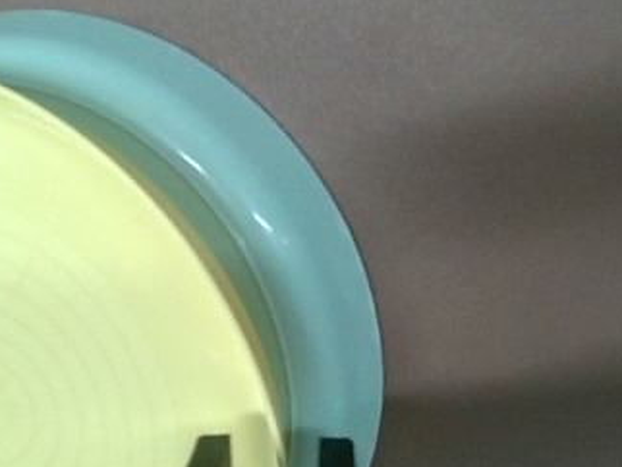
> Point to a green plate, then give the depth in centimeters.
(265,211), 17.4 cm
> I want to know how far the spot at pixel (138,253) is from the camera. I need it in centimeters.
17.6
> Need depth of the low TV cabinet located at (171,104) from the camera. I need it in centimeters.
Not visible
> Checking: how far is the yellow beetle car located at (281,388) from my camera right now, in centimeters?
No yellow beetle car visible
